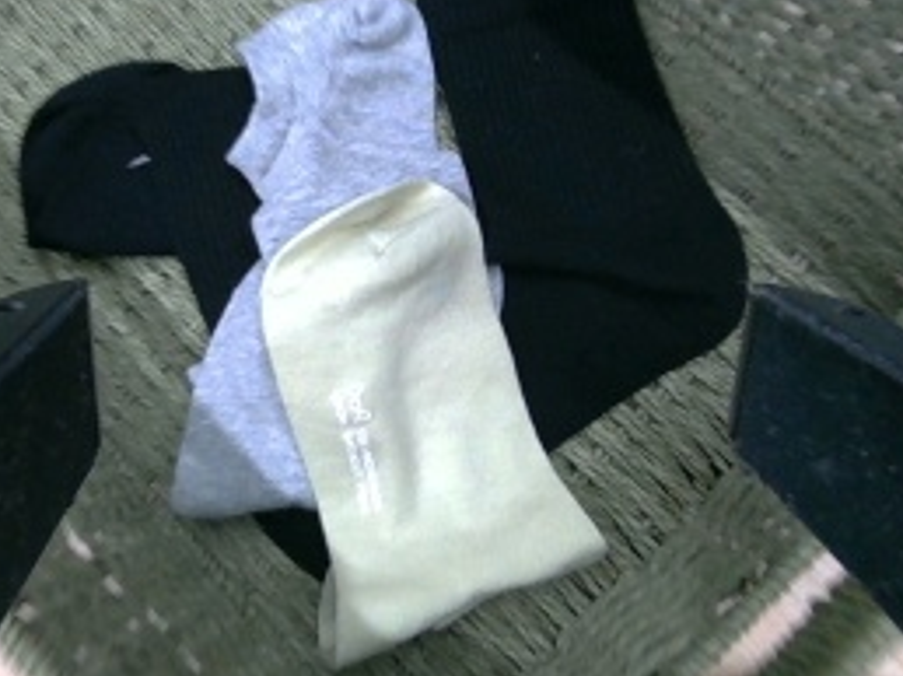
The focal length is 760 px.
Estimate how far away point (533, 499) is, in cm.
23.2
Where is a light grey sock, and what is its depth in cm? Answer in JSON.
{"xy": [337, 141], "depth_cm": 25.7}
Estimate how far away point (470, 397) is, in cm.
24.3
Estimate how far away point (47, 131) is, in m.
0.283
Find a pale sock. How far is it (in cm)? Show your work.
Location: (449, 513)
Edges: (315, 225), (466, 606)
Apparent size = sqrt((466 - 315)^2 + (606 - 225)^2) = 410 px
Real size: about 12.1 cm
Distance from the camera = focal length * real size / apparent size = 760 * 12.1 / 410 = 22.4 cm
